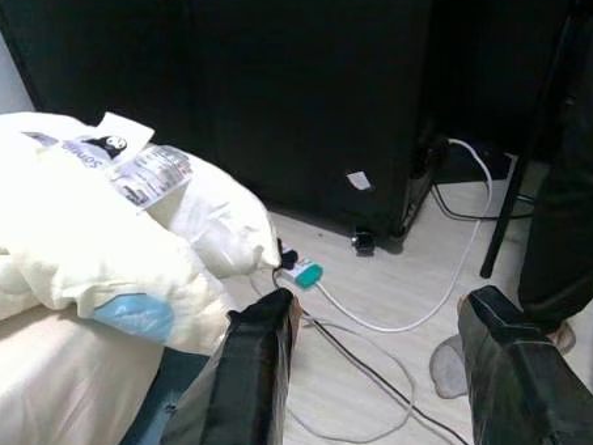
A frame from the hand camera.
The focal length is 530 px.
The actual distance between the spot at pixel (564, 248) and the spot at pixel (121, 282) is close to 0.606 metres.
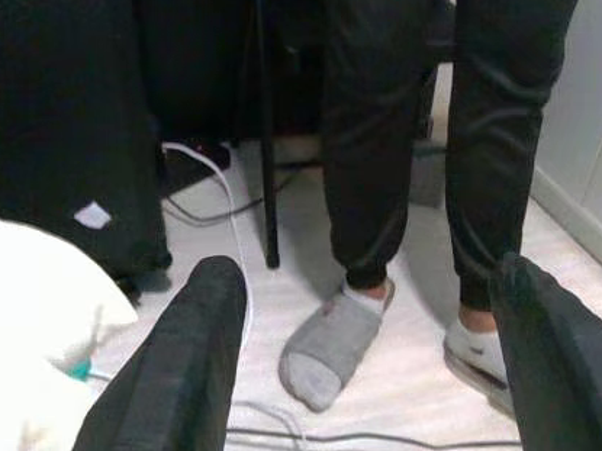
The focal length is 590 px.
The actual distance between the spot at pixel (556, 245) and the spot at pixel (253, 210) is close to 0.620 metres.
